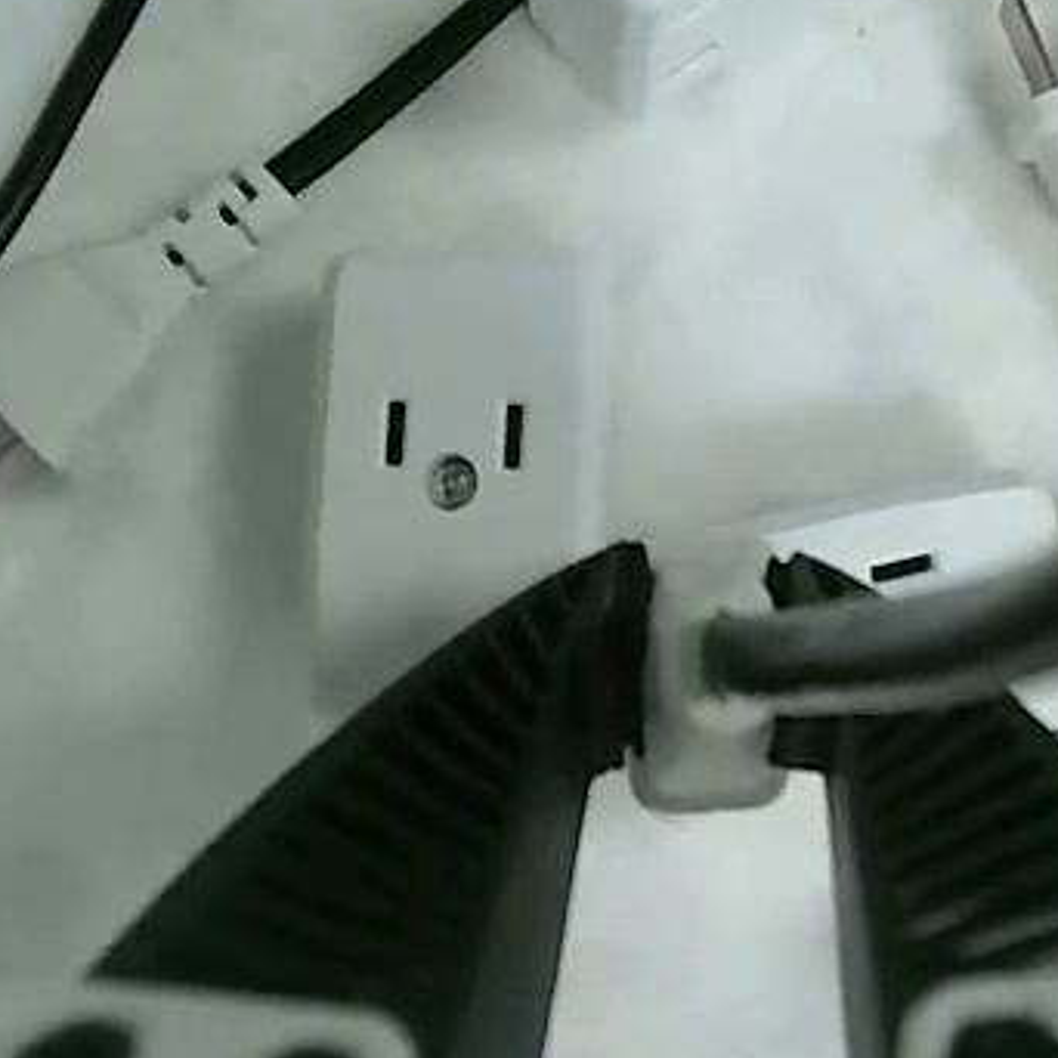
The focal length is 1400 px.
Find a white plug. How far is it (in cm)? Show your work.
Pixel: (462, 412)
Endpoints: (317, 482), (601, 482)
Apparent size = 601 − 317 = 284 px
Physical size ≈ 2.7 cm
Distance from the camera = focal length × physical size / apparent size = 1400 × 2.7 / 284 = 13.3 cm
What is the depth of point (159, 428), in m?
0.151
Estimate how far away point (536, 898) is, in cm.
9.9
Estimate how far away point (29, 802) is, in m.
0.148
